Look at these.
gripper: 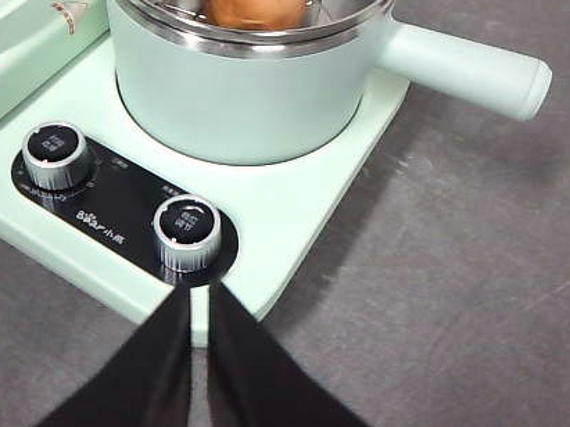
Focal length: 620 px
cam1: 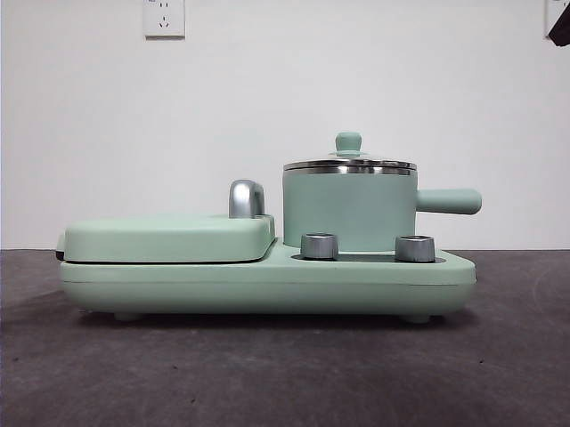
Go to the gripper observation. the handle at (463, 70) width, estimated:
29 millimeters
